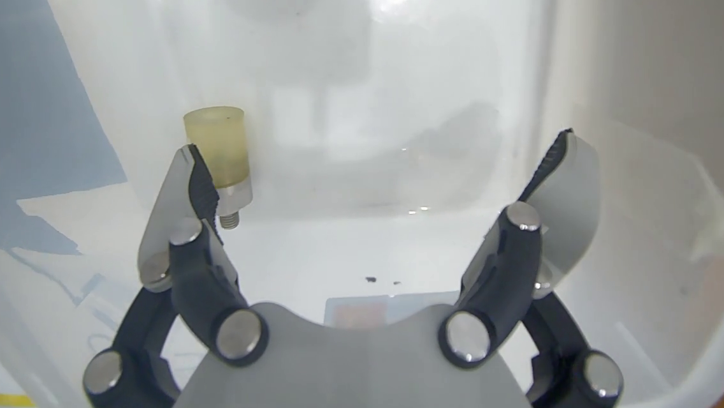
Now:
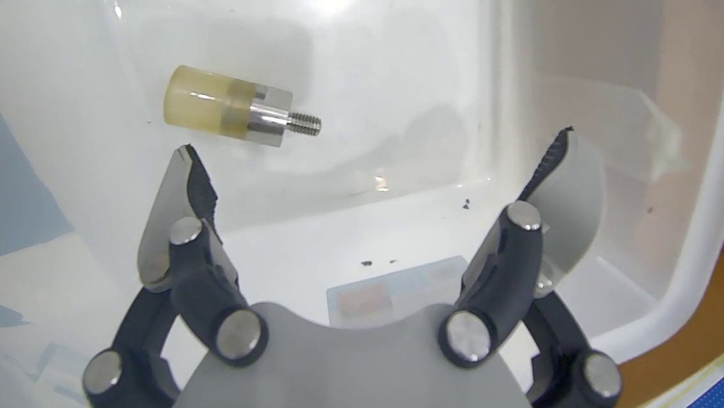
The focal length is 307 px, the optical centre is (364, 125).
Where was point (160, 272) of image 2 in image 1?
on the gripper
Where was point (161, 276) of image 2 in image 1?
on the gripper
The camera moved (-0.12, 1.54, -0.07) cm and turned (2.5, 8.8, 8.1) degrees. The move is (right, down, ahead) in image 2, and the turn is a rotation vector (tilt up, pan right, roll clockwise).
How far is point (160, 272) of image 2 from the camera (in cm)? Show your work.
Same point in image 1: it moves with the camera, so can't triangulate
Depth by eye ≈ 7.8 cm
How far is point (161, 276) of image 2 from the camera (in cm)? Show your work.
Same point in image 1: it moves with the camera, so can't triangulate
Depth by eye ≈ 7.7 cm
